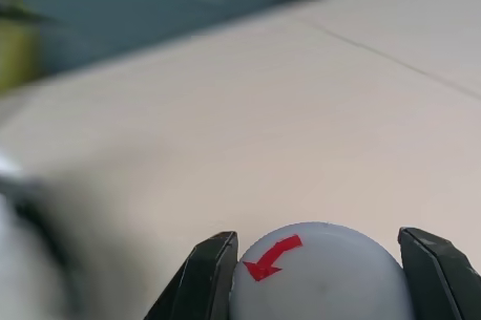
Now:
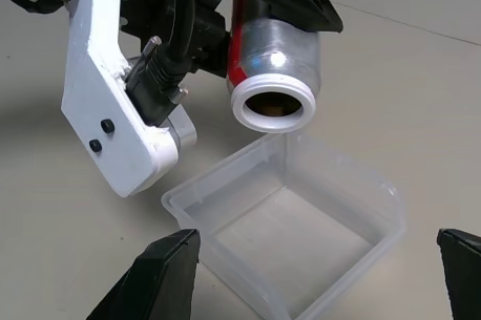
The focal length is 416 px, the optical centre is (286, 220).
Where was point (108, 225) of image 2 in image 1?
out of view
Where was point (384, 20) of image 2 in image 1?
out of view
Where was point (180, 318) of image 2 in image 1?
on the gripper
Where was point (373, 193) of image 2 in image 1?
out of view
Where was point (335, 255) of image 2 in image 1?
out of view
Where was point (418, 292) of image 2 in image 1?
out of view
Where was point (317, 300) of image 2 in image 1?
out of view
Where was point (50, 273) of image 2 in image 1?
out of view
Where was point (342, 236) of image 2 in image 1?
out of view
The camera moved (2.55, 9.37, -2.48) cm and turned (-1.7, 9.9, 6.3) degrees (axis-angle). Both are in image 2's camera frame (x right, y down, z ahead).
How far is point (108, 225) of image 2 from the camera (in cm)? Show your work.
In image 1: out of view, so can't triangulate
Estimated depth ≈ 29.7 cm
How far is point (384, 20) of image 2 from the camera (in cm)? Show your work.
In image 1: out of view, so can't triangulate
Estimated depth ≈ 52.3 cm
